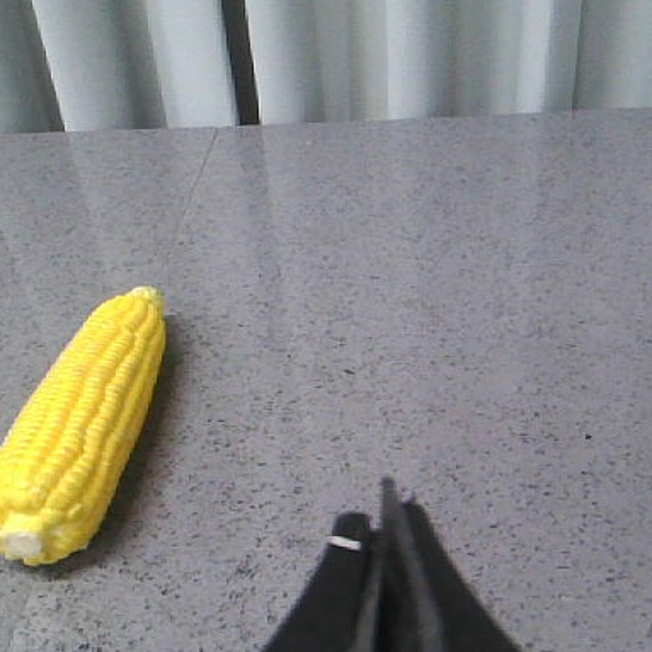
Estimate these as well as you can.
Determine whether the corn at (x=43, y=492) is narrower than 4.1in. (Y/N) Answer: Y
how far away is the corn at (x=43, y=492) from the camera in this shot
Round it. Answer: 0.32m
